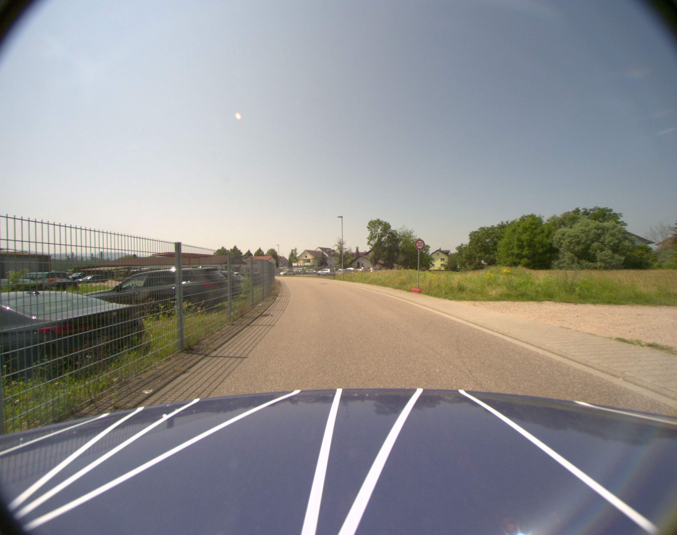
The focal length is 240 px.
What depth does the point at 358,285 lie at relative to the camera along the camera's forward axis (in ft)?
66.4

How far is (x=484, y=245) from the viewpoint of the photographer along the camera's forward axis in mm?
56776

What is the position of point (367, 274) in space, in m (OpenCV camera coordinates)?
(2.74, 0.39, 23.55)

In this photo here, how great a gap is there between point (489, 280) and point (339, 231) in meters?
19.8

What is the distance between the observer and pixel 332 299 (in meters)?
12.5

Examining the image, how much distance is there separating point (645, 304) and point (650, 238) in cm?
5571

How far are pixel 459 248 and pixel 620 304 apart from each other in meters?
55.4

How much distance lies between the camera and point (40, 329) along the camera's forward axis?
7.77 ft

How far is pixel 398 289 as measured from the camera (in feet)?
49.6

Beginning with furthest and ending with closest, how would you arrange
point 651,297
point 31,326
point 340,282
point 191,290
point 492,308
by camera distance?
1. point 340,282
2. point 651,297
3. point 492,308
4. point 191,290
5. point 31,326

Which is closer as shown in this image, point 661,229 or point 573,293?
point 573,293

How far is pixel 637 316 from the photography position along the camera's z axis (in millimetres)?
7203

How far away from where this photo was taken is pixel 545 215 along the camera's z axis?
1841 inches

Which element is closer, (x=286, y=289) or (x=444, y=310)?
(x=444, y=310)

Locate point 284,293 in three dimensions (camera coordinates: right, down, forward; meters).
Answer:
(-3.92, 1.64, 16.86)

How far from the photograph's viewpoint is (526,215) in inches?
1904

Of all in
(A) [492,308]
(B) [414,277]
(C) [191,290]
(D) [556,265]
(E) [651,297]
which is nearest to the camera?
(C) [191,290]

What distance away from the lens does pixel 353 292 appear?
51.4 feet

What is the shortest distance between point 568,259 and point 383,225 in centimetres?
4047

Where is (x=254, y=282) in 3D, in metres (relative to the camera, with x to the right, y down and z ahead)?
(-3.55, 0.50, 9.83)

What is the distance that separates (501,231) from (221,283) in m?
61.0

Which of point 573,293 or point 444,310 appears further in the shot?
point 573,293

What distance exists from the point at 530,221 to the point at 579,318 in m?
49.9
